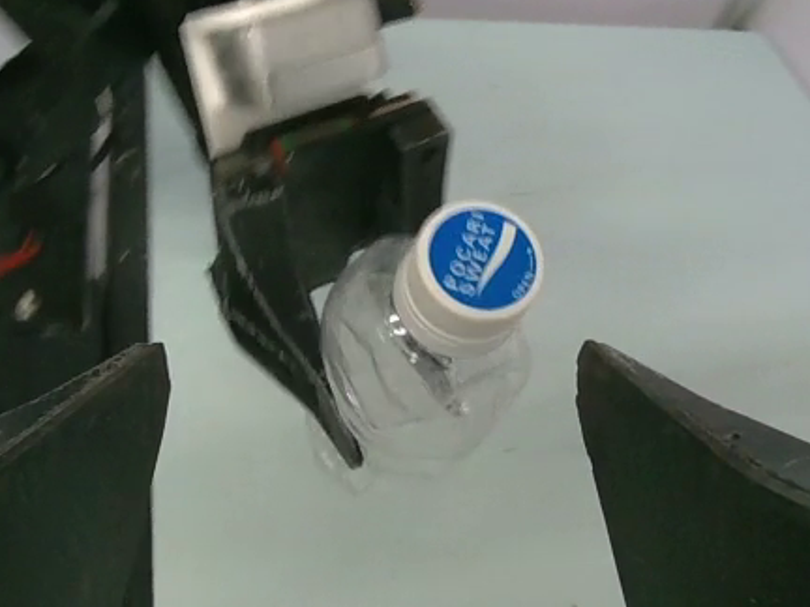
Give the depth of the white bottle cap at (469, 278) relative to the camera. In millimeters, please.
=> 160 millimeters
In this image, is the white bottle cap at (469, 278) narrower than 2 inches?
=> yes
